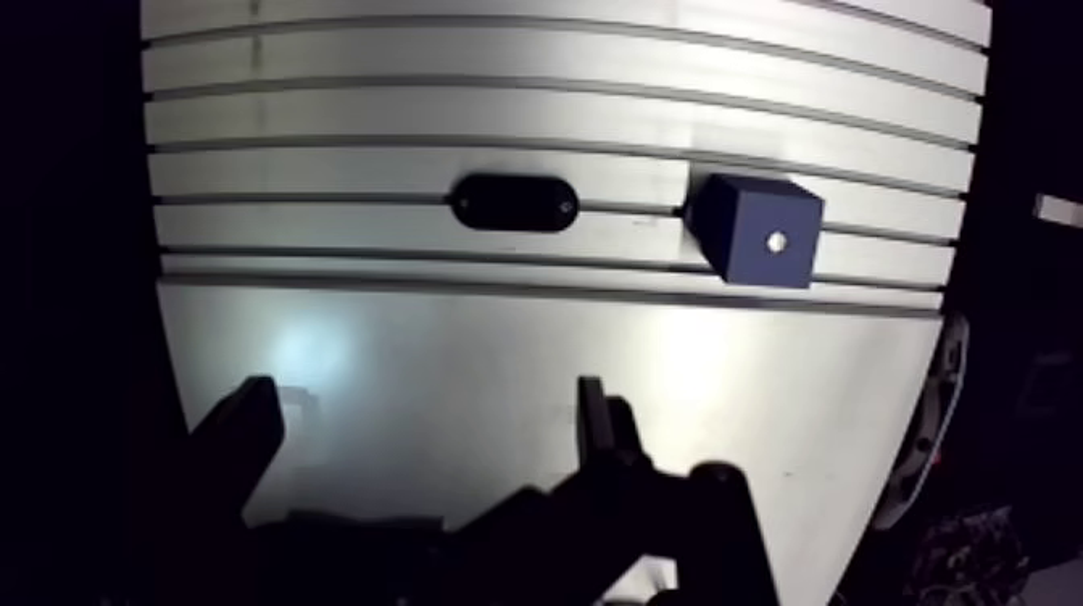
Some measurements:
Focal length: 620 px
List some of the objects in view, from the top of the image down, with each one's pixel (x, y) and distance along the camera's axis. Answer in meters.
- black oval plate: [481, 202], 0.493 m
- dark blue cube: [750, 231], 0.447 m

